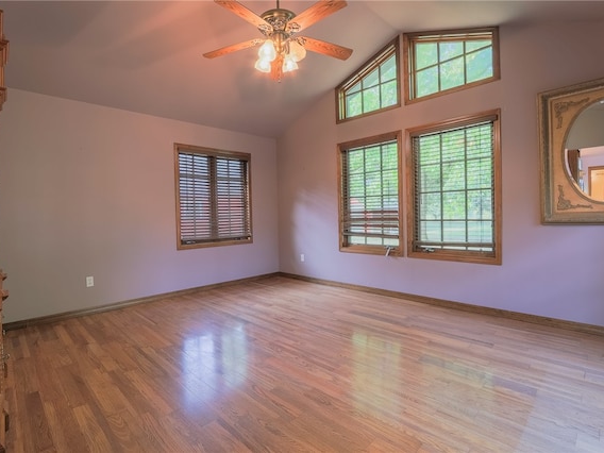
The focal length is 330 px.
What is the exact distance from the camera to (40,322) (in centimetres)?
355

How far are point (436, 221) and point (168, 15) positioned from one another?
11.8 ft

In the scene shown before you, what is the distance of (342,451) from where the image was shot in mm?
1578

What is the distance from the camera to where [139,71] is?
141 inches

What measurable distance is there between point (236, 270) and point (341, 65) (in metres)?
3.44

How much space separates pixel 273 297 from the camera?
450 cm

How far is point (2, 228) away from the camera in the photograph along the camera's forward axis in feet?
10.9

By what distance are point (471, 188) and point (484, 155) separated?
38 cm

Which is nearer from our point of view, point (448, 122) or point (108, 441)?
point (108, 441)

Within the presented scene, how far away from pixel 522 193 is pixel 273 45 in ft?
9.19

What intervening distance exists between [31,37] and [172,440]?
3.42 m

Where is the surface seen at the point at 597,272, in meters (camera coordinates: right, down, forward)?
(2.65, 0.42, 2.98)

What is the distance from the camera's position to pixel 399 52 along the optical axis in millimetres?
4213

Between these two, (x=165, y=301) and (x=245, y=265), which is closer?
(x=165, y=301)

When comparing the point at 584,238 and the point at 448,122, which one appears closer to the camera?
the point at 584,238

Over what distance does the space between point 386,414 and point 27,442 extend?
1.90m

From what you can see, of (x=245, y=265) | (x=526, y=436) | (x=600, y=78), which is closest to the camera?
(x=526, y=436)

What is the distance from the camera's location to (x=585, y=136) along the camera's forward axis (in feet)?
9.87

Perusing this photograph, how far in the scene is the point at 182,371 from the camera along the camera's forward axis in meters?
2.41

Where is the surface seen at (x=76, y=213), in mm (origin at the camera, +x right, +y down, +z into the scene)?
(-2629, -154, 3785)

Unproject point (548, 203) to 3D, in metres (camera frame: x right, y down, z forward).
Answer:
(2.36, -0.22, 3.17)

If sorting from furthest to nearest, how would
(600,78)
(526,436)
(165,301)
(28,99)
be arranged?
1. (165,301)
2. (28,99)
3. (600,78)
4. (526,436)

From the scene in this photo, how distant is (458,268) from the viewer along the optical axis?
3.84 m
